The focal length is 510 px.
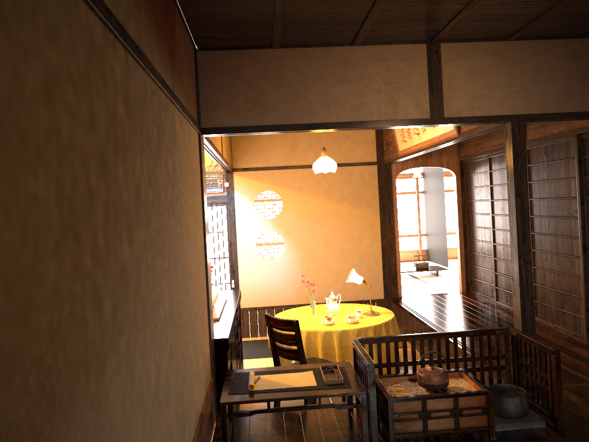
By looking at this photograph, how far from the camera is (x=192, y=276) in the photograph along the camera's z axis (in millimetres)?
2869

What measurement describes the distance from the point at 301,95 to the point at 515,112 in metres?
1.58

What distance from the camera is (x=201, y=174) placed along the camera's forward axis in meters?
3.52

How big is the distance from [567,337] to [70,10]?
542cm

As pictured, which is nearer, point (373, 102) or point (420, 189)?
point (373, 102)

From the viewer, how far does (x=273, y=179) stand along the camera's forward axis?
7519mm

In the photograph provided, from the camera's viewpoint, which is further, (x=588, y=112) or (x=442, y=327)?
(x=442, y=327)

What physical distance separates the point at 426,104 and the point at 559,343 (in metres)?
2.88

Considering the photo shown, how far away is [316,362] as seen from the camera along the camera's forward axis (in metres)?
4.59

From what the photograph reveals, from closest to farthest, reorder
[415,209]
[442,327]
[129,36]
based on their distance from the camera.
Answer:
[129,36] → [442,327] → [415,209]

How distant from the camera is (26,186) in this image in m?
0.90

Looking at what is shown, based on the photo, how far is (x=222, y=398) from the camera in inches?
121

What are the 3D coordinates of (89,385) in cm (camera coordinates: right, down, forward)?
(-46, 41, 115)

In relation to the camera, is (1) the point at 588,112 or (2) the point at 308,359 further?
(2) the point at 308,359

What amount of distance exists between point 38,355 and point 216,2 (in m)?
2.34

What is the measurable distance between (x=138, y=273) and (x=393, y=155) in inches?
229

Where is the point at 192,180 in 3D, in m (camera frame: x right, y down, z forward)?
(-0.62, -0.16, 3.11)

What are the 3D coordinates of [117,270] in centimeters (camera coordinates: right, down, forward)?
(-49, 18, 142)

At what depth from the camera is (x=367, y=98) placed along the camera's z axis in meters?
3.68

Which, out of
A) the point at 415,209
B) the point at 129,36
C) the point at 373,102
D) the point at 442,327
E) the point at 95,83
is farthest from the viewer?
the point at 415,209

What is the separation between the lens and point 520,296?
3.74 metres

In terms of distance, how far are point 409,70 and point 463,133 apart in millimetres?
1198

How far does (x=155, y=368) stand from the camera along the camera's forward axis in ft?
5.97
